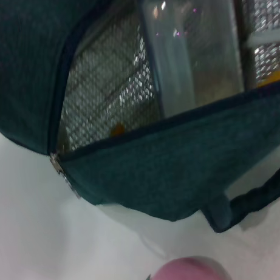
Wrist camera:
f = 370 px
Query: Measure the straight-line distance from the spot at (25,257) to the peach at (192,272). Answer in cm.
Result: 15.5 cm or so.
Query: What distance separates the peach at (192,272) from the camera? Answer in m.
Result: Around 0.260 m.
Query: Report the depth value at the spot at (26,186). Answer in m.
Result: Maybe 0.365 m.
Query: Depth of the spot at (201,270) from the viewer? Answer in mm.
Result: Maybe 262 mm.
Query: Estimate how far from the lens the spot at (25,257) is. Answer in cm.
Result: It's 32.9 cm away.
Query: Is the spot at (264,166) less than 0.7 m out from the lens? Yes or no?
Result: yes
